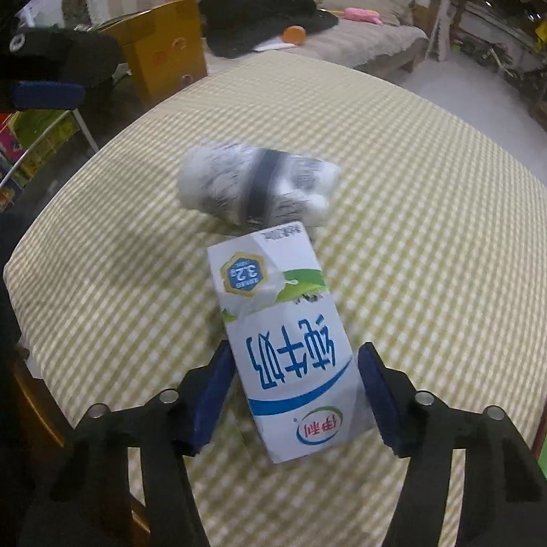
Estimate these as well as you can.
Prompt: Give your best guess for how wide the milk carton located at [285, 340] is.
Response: 1.8 inches.

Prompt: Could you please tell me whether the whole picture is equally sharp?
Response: No, the printing on the carton is fairly clear, but the cylindrical item behind it looks blurred.

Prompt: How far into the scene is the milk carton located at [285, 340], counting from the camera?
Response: 3.9 inches.

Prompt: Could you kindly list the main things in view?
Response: In view are a milk carton, a whitish cylinder with a dark band, black gripper fingers, a checkered table surface, a cardboard box and a round orange object.

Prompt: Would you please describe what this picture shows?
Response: A two-fingered gripper is positioned around a white, blue and green milk carton lying on a checkered tabletop, with a whitish cylindrical item with a dark band behind it and a cluttered room in the background.

